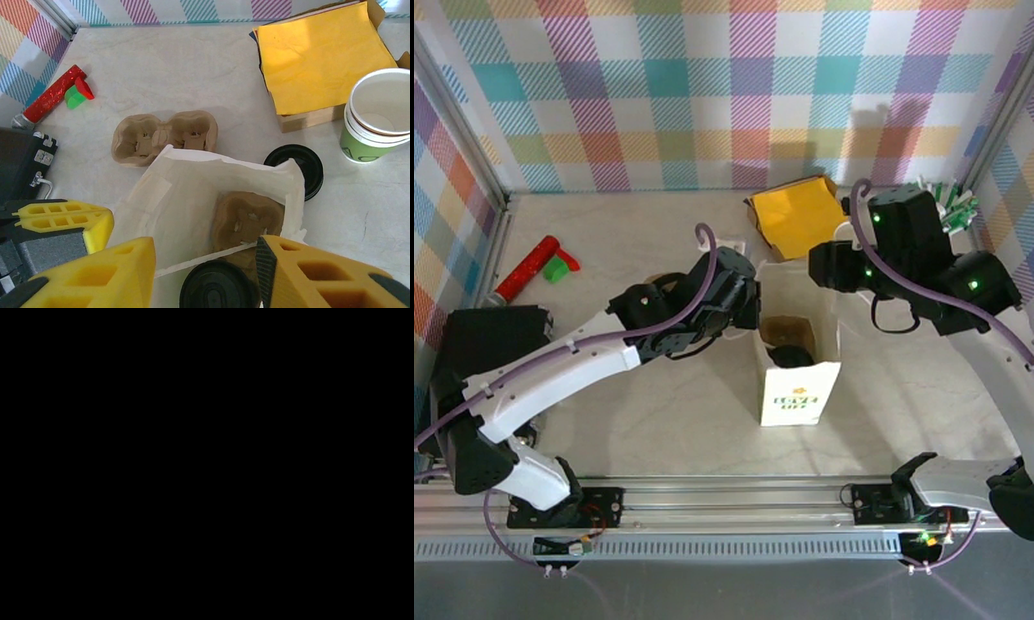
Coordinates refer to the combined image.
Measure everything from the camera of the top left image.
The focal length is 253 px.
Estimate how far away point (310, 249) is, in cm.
7.6
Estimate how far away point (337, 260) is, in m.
0.070
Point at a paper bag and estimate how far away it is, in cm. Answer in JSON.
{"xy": [193, 212], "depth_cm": 33.6}
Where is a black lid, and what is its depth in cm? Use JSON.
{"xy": [217, 285], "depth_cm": 28.8}
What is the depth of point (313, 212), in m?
0.403
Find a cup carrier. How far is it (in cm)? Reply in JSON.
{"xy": [246, 221], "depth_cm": 42.0}
